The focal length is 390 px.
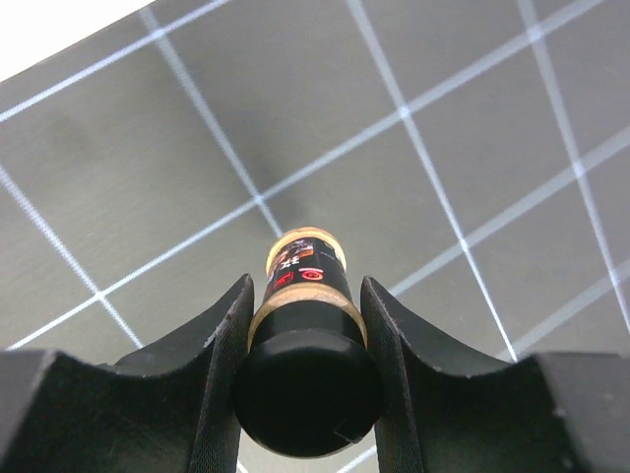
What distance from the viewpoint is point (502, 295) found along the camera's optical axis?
0.966 feet

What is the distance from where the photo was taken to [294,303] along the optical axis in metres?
0.118

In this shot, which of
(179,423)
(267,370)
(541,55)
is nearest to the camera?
(179,423)

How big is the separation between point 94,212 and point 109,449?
0.198m

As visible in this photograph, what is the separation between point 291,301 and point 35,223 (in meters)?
0.174

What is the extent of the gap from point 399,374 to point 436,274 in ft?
0.676

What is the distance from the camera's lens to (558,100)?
0.274 m

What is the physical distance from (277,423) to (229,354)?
0.021 meters

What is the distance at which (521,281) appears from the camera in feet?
0.972

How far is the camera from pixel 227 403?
0.096 m

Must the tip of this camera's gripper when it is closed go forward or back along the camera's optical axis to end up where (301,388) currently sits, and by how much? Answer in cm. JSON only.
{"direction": "back", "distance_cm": 5.4}

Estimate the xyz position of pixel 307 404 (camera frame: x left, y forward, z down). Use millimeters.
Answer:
(2, 96, 41)

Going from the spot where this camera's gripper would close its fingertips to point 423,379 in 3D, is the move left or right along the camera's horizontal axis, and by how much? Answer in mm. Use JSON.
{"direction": "right", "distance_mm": 21}

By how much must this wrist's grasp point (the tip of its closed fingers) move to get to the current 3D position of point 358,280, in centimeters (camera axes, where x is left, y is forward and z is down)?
(-3.2, 11.4, 1.0)

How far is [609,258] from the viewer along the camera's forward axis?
31.4 centimetres

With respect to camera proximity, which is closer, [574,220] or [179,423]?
[179,423]

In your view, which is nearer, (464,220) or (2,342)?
(2,342)

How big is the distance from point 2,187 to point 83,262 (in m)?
0.055

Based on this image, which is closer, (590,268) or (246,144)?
(246,144)

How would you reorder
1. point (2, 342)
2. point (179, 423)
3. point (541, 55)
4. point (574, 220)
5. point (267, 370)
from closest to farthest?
point (179, 423) < point (267, 370) < point (2, 342) < point (541, 55) < point (574, 220)

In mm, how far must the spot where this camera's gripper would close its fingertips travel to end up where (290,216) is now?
100

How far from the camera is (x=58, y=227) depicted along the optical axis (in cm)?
21.2

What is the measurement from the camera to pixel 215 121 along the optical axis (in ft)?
0.728

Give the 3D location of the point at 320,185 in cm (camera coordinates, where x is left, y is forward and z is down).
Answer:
(-0.3, 24.4, -3.3)

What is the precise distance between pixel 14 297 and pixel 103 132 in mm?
105

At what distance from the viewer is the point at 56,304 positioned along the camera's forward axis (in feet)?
0.721

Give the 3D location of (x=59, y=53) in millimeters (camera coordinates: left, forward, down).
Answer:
(133, 197, -95)
